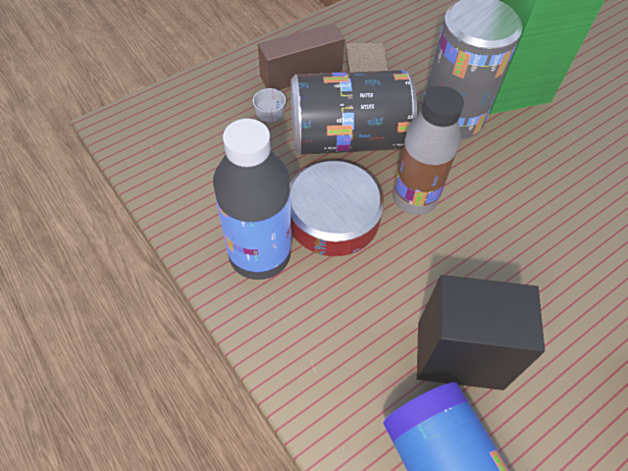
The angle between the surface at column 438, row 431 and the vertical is 76 degrees.
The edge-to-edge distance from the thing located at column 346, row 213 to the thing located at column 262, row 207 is 0.004m.
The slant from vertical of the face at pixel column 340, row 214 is 90 degrees.
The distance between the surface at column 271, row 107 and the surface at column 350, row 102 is 0.114m.
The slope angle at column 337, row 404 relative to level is 0 degrees.
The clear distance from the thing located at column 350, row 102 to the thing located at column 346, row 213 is 0.015m.
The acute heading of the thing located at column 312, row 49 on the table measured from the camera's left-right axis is 24 degrees.
